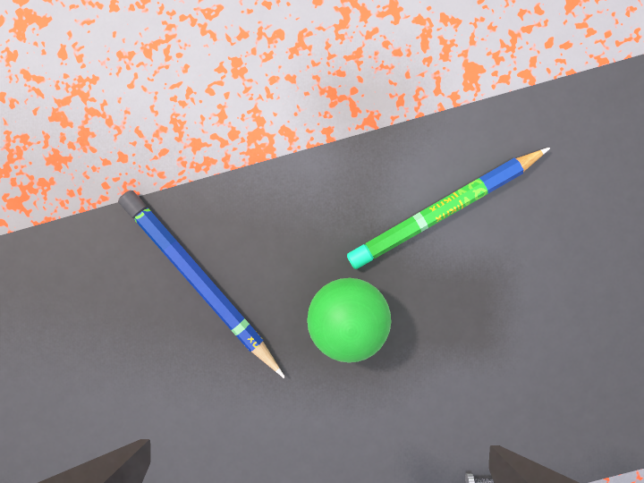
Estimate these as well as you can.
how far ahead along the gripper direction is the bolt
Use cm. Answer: 14.4cm
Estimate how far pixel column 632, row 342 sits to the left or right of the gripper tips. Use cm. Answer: right 17.2cm
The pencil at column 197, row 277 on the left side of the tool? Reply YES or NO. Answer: YES
